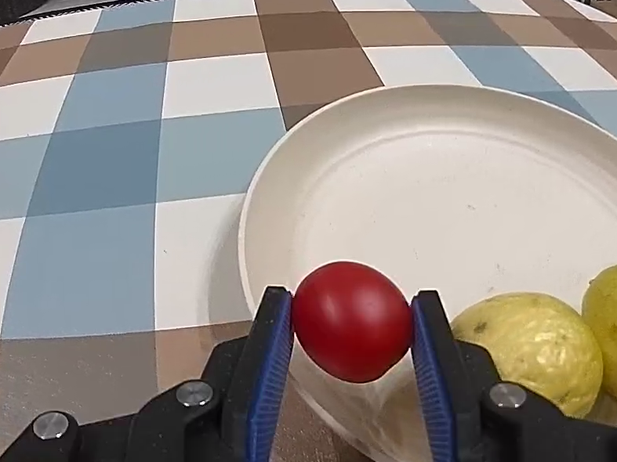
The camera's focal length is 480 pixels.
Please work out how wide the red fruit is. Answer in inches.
From the image, the width of the red fruit is estimated at 1.3 inches.

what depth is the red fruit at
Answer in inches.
The estimated depth of the red fruit from the camera is 4.4 inches.

